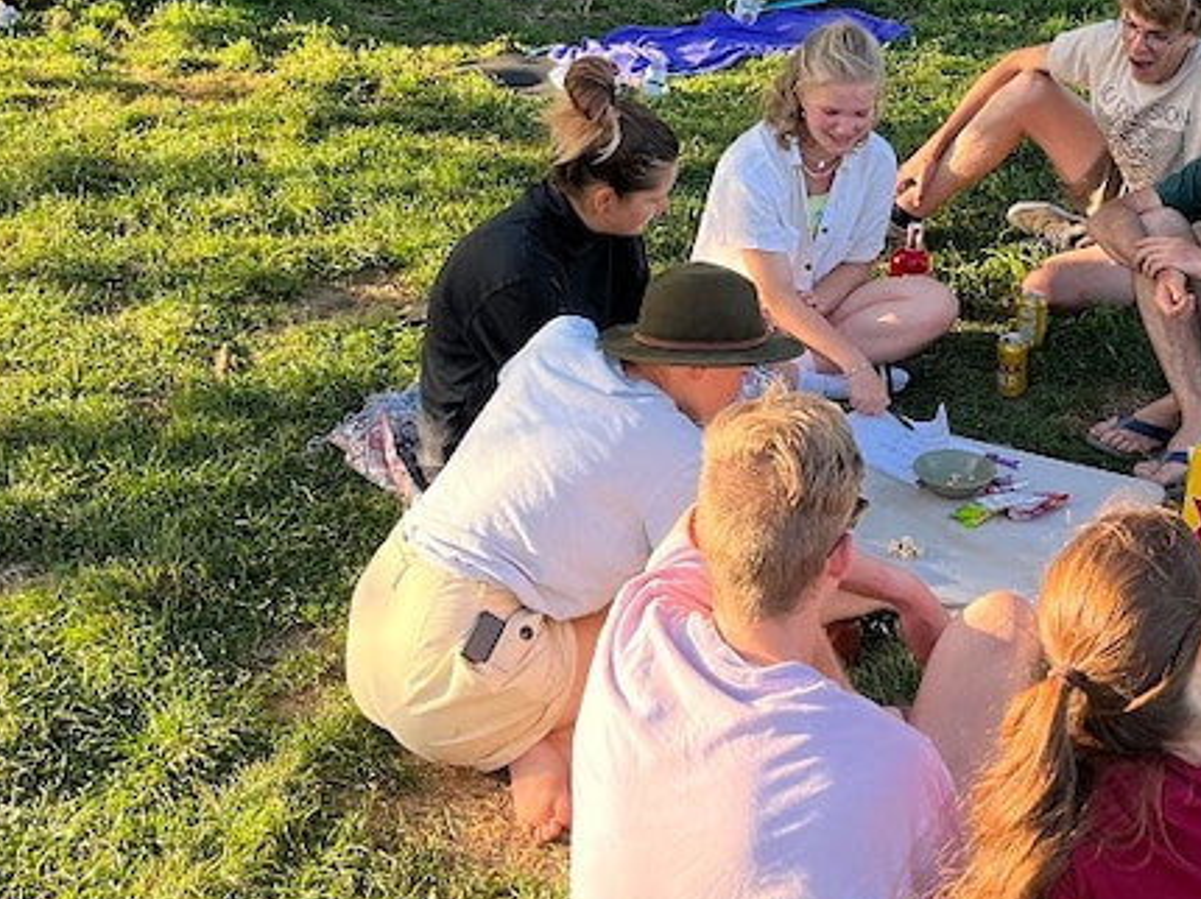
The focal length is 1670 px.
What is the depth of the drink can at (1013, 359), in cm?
488.7
